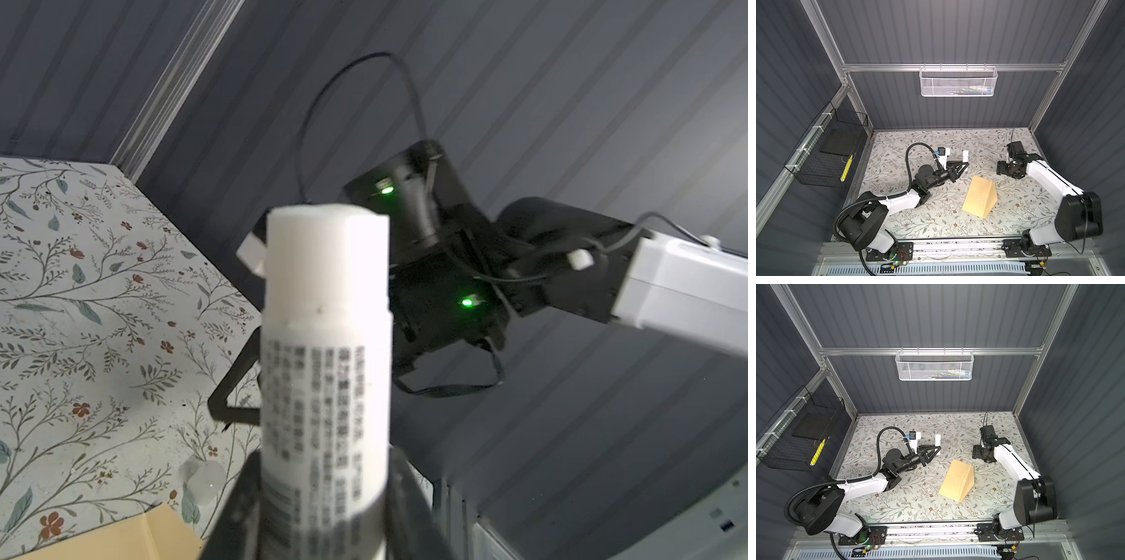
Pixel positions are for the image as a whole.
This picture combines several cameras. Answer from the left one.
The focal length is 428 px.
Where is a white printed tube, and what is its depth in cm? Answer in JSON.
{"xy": [326, 313], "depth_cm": 7.2}
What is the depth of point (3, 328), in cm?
37.1
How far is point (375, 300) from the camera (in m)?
0.075
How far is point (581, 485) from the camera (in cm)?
60.1
